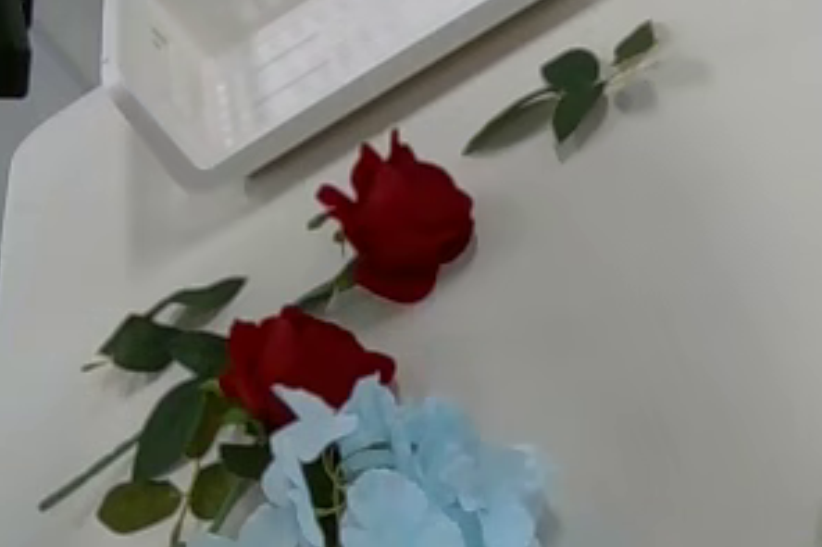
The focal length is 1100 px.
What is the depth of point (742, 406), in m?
0.485
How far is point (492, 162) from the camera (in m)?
0.699
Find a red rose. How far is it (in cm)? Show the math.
Location: (401, 226)
Edge pixels: (353, 174), (440, 267)
Size in the image = sqrt((440 - 353)**2 + (267 - 174)**2) = 127 px
Physical size ~ 7.4 cm
Depth = focal length * physical size / size in the image = 1100 * 7.4 / 127 = 64.1 cm
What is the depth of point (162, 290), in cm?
76.7
